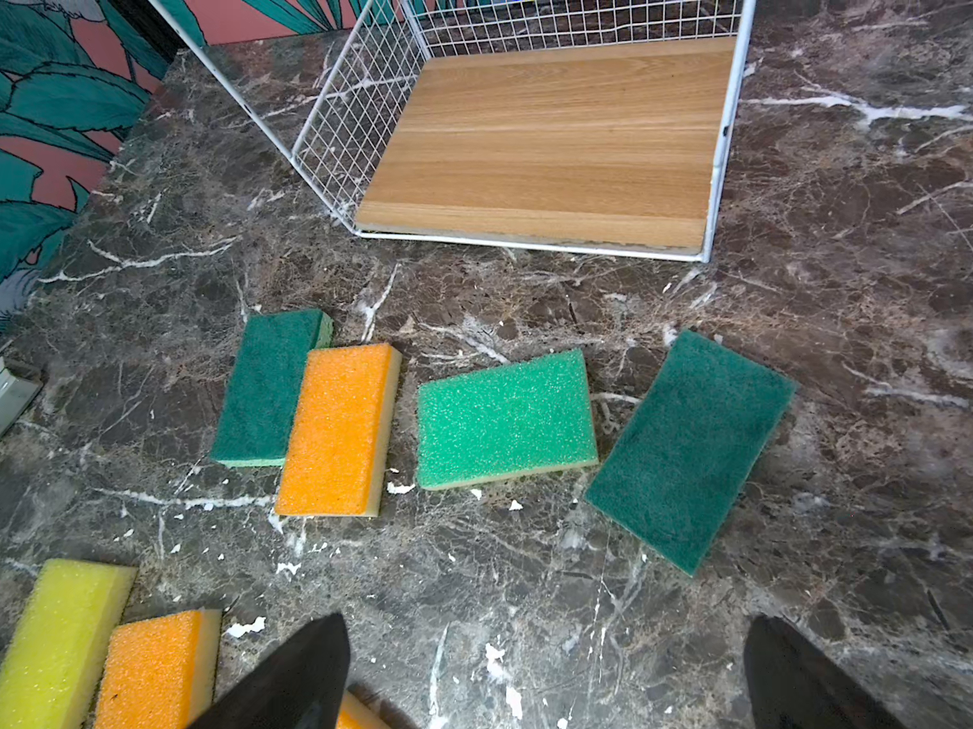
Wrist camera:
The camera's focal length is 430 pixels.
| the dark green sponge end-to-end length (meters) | 0.114 |
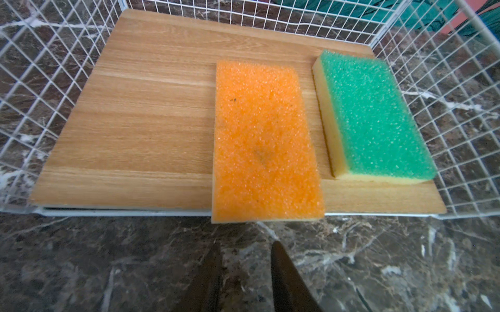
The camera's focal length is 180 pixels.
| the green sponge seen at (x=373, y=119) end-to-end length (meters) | 0.117 |
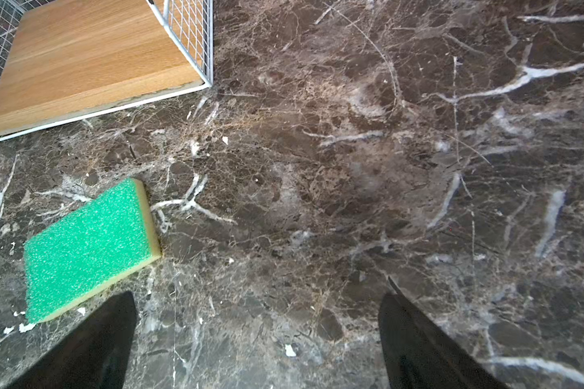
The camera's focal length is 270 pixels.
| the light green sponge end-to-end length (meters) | 0.120 |
